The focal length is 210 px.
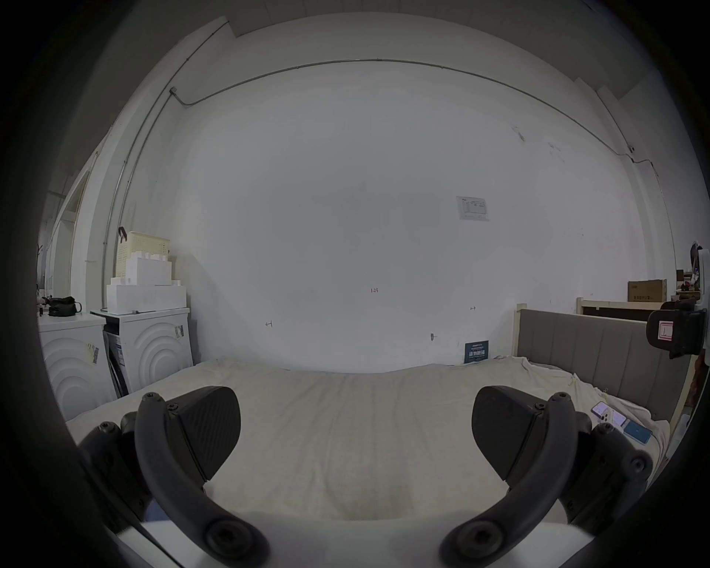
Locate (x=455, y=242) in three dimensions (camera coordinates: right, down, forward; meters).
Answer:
(0.610, -0.257, 1.177)

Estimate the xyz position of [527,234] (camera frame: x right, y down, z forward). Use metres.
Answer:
(1.238, -0.363, 1.144)

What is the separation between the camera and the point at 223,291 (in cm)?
123.4

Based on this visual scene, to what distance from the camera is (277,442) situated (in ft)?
1.573

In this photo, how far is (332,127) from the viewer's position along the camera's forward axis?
1231 mm

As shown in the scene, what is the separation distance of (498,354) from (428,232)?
936mm

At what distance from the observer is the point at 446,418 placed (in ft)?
1.930

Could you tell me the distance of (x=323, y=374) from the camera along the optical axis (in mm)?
1065

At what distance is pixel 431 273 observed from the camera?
1179 mm

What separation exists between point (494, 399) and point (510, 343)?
149.9 centimetres

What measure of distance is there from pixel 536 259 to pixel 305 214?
5.375ft

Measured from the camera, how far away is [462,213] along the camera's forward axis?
1177 millimetres

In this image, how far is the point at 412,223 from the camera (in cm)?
119.0

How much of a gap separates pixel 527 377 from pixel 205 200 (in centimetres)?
233.2

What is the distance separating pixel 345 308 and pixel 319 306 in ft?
0.511

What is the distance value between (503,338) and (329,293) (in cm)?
117.0

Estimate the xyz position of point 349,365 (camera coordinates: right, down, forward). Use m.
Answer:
(-0.035, 0.477, 1.175)

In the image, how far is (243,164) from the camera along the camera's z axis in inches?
49.51
